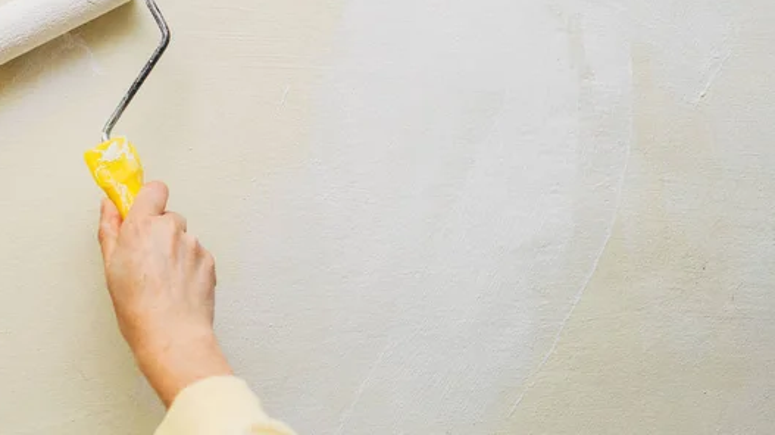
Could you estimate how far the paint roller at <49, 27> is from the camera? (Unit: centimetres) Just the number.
116.1

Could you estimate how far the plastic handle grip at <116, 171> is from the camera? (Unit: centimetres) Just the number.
110.7

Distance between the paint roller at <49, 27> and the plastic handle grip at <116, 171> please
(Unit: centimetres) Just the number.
14.4

